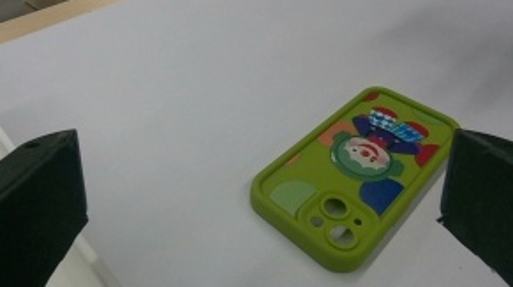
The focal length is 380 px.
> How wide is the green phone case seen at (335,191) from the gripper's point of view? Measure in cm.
Approximately 7.5 cm.
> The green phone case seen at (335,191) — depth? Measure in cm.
It's 22.5 cm away.
